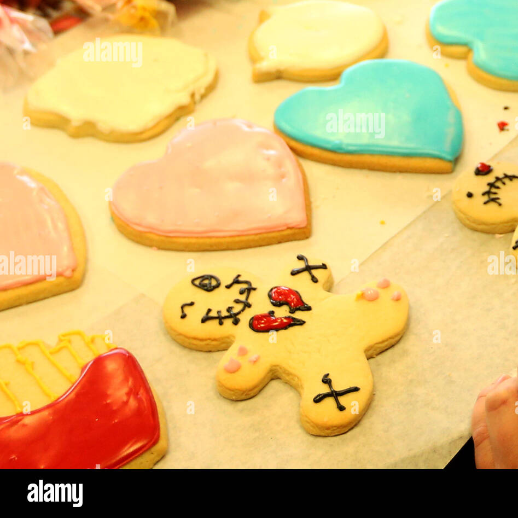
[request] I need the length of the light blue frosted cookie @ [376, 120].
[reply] 83mm
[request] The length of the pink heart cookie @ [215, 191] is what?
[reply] 84mm
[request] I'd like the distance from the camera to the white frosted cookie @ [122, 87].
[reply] 574mm
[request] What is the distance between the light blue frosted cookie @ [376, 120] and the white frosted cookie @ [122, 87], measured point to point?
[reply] 122mm
